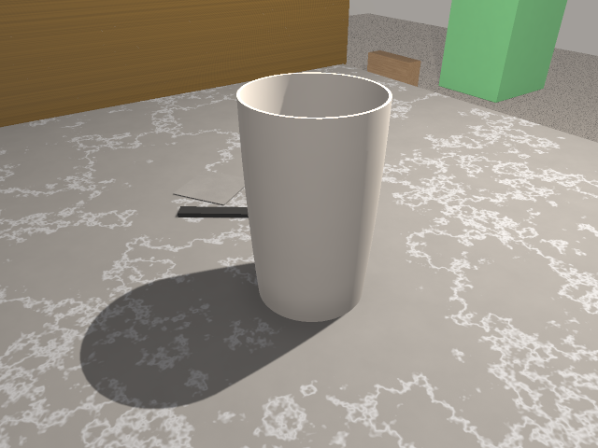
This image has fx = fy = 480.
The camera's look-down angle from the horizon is 32°.
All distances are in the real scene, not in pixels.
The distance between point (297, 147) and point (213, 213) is 31 cm.
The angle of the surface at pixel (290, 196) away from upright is 2°.
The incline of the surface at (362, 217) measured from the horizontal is 87°.
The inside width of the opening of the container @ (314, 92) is 13 cm.
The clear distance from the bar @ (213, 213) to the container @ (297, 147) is 11 cm.
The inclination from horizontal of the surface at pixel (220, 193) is 0°.
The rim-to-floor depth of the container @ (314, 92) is 22 cm.
